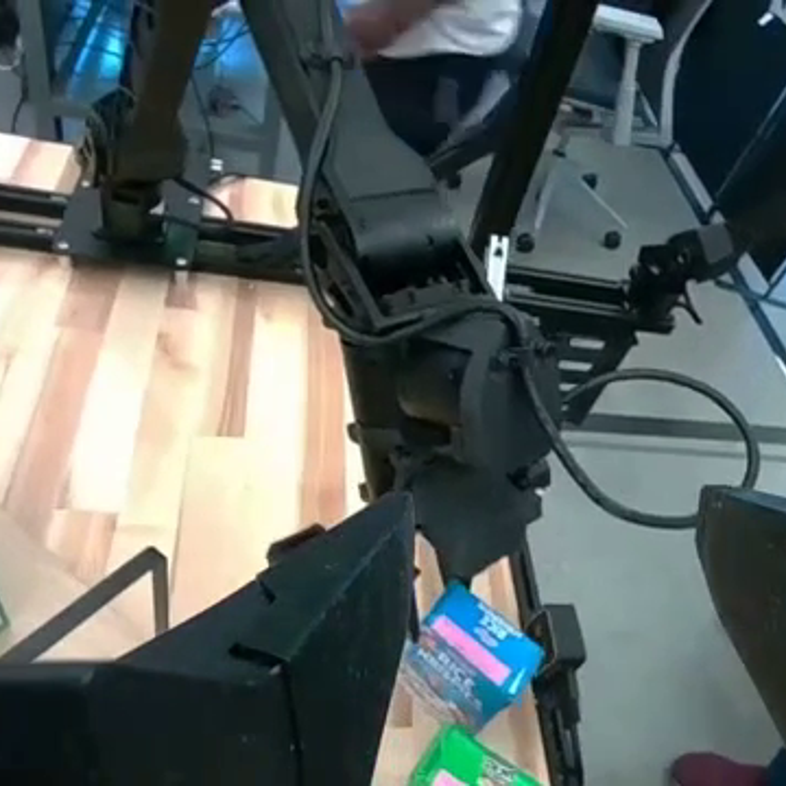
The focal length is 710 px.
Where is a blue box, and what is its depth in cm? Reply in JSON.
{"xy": [470, 664], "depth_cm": 43.6}
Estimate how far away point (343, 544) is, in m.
0.09
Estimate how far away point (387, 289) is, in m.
0.36
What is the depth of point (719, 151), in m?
3.72
